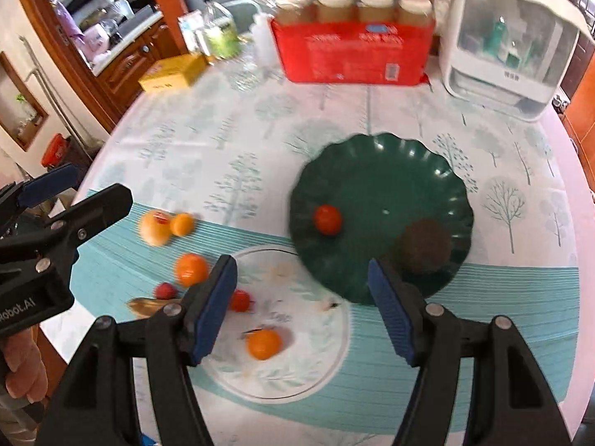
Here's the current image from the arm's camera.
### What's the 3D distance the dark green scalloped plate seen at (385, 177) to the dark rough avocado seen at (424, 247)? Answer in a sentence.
I'd say 5.1 inches.

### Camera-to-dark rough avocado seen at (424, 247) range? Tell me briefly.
Estimated at 9.3 inches.

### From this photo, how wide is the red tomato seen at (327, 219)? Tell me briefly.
1.4 inches

